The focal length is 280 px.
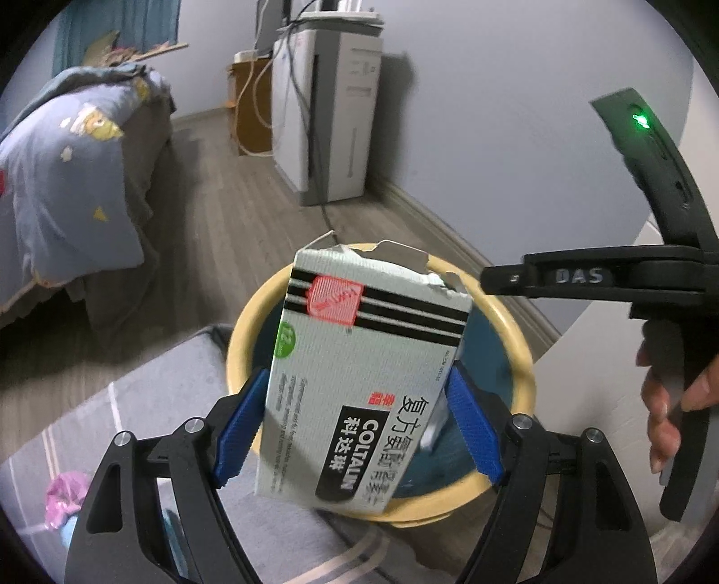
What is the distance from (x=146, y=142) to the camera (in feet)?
2.336

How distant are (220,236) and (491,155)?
744mm

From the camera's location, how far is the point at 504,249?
1.909 ft

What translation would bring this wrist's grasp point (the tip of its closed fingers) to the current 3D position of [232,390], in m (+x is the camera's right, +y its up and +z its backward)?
(-0.090, -0.031, -0.042)

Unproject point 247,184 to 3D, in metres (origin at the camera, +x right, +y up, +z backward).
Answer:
(-0.440, 0.440, -0.957)

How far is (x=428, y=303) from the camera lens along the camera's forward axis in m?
0.099

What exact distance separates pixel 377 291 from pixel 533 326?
1.984ft

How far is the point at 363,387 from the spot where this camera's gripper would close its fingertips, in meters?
0.029

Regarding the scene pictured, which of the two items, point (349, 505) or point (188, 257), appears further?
point (188, 257)

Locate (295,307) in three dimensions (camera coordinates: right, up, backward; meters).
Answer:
(-0.022, -0.004, -0.094)

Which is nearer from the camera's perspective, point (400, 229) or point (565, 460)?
point (565, 460)

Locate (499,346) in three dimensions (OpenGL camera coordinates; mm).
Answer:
(140, -49, -250)

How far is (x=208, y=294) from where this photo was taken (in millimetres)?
572

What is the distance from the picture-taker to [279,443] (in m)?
0.103

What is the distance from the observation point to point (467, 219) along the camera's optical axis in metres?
0.657

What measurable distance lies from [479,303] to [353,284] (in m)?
0.219

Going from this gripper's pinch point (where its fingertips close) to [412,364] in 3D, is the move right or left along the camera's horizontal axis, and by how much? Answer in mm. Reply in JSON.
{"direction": "right", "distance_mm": 20}

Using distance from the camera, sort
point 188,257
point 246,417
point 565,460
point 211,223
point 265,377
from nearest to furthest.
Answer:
point 565,460
point 246,417
point 265,377
point 188,257
point 211,223

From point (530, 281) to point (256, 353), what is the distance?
0.200 m

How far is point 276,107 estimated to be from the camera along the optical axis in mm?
803

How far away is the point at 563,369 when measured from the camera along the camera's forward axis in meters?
0.367

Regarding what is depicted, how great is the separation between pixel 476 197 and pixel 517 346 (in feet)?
1.618

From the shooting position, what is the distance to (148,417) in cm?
17.2

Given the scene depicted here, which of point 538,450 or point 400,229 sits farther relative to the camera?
point 400,229

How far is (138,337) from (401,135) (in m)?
0.896

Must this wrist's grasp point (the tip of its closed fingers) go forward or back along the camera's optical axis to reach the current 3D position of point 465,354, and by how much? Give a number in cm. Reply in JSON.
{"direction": "forward", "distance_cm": 17.5}

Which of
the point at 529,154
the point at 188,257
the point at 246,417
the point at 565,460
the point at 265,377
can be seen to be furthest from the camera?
the point at 188,257
